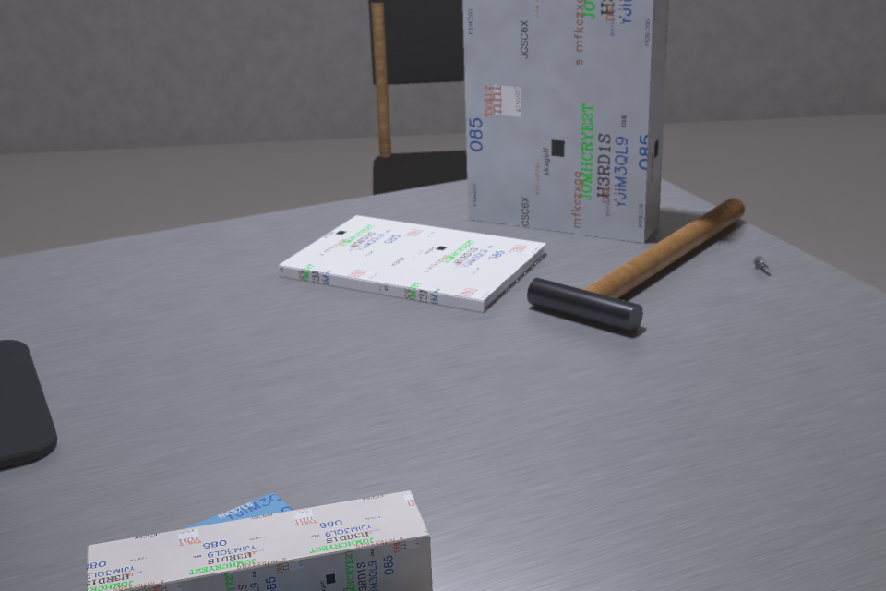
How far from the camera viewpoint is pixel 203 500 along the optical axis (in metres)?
0.859

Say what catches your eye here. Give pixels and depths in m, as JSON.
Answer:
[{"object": "book", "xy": [415, 262], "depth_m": 1.223}]

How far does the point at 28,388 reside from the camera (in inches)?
39.51

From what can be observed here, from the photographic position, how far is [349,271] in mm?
1208

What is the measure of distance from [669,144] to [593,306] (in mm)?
3440

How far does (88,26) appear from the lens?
14.448ft

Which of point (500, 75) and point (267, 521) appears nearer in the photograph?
point (267, 521)

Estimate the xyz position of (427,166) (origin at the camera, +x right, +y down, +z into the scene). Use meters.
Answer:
(-0.035, -0.297, 2.766)

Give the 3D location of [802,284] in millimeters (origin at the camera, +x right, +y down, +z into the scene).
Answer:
(351, -10, 1170)

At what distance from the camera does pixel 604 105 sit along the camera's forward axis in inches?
48.94

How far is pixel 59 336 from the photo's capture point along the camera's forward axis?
3.668 feet

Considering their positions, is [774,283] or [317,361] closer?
[317,361]

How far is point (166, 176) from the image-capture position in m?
4.258

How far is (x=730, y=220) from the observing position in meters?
1.303

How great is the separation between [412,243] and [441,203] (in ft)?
0.528

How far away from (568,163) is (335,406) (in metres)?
0.445

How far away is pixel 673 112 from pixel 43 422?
397.4cm

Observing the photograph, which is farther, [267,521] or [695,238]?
[695,238]
